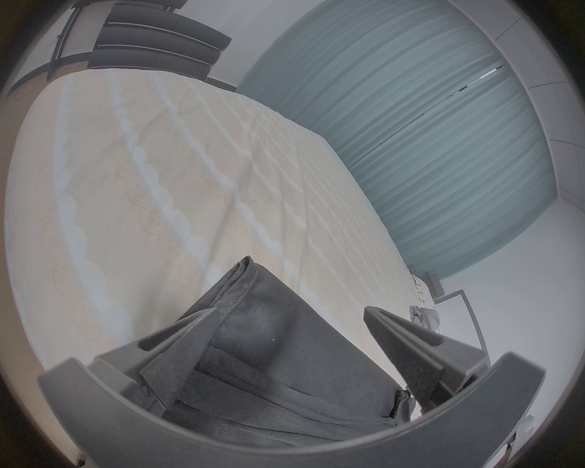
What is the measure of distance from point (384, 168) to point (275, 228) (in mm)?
1526

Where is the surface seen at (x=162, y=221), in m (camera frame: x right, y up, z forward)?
(-0.102, 0.010, 0.103)

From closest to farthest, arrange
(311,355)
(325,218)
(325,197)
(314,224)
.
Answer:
(311,355) → (314,224) → (325,218) → (325,197)

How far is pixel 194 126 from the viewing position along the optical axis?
0.17m

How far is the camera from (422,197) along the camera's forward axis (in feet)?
4.03

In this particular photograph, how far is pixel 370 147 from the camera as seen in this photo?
1.25 metres

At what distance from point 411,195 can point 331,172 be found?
3.924ft

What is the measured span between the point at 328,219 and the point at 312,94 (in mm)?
1617

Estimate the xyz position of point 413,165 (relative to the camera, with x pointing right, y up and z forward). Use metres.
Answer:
(1.108, 0.634, 1.152)

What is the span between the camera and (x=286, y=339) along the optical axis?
0.12m

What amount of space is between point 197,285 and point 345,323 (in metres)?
0.21

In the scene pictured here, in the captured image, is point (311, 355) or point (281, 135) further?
point (281, 135)

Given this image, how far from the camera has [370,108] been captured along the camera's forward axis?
1099 millimetres

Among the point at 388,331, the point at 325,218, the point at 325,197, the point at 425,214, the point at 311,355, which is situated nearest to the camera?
the point at 388,331

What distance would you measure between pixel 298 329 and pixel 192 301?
97 mm

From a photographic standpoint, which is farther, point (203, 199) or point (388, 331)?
point (203, 199)

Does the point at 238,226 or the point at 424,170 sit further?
the point at 424,170

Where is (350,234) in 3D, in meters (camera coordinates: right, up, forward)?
(0.152, 0.000, 0.400)

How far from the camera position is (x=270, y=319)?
118 millimetres

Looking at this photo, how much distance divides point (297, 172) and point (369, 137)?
1352 mm

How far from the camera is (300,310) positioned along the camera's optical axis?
15.2 cm

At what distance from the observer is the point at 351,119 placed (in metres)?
1.21

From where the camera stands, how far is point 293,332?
0.13 m
